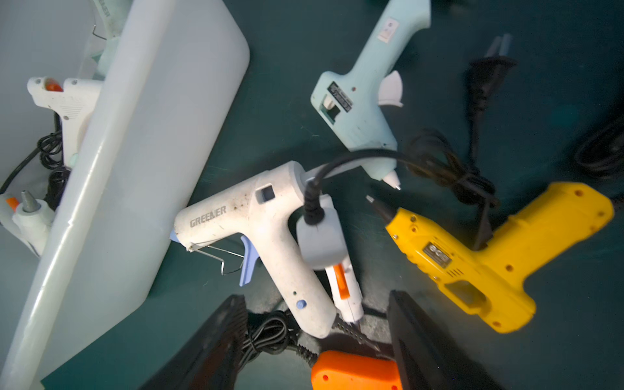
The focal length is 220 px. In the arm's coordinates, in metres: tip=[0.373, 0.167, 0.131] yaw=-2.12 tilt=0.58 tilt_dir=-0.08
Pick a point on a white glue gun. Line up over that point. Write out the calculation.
White glue gun: pixel (72, 100)
Where the gripper would land: (348, 247)
Offset right in the image ≈ -0.298 m
Offset up in the image ≈ 0.141 m
Image right, in the arm's axes = (cos(yaw), sin(yaw)) = (cos(-2.12), sin(-2.12)) = (-0.522, -0.853)
Image up, in the arm's axes = (-sin(yaw), cos(yaw)) = (0.853, -0.522)
Move = offset right · image right + offset up · image up = -0.298 · (-0.522, -0.853) + 0.141 · (0.853, -0.522) = (0.276, 0.181) m
New position = tip + move = (0.373, 0.167) + (0.276, 0.181) = (0.649, 0.348) m
Length of the move = √(0.276² + 0.181²) = 0.330 m
Lined up to begin with (within 0.02 m)? 0.330 ≥ 0.02, so no
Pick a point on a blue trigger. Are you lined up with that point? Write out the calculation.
Blue trigger: pixel (250, 259)
Where the gripper would land: (348, 247)
Offset right in the image ≈ -0.093 m
Offset up in the image ≈ -0.013 m
Image right, in the arm's axes = (cos(yaw), sin(yaw)) = (cos(-2.12), sin(-2.12)) = (-0.522, -0.853)
Image up, in the arm's axes = (-sin(yaw), cos(yaw)) = (0.853, -0.522)
Move = offset right · image right + offset up · image up = -0.093 · (-0.522, -0.853) + (-0.013) · (0.853, -0.522) = (0.037, 0.086) m
New position = tip + move = (0.373, 0.167) + (0.037, 0.086) = (0.410, 0.253) m
Length of the move = √(0.037² + 0.086²) = 0.094 m
Lined up (within 0.02 m)? 0.094 ≥ 0.02, so no
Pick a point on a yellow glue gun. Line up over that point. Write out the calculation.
Yellow glue gun: pixel (479, 279)
Where the gripper would land: (348, 247)
Offset right in the image ≈ 0.099 m
Offset up in the image ≈ -0.011 m
Image right, in the arm's axes = (cos(yaw), sin(yaw)) = (cos(-2.12), sin(-2.12)) = (-0.522, -0.853)
Image up, in the arm's axes = (-sin(yaw), cos(yaw)) = (0.853, -0.522)
Move = offset right · image right + offset up · image up = 0.099 · (-0.522, -0.853) + (-0.011) · (0.853, -0.522) = (-0.061, -0.079) m
New position = tip + move = (0.373, 0.167) + (-0.061, -0.079) = (0.312, 0.088) m
Length of the move = √((-0.061)² + (-0.079)²) = 0.100 m
Lined up to begin with (within 0.02 m)? 0.100 ≥ 0.02, so no
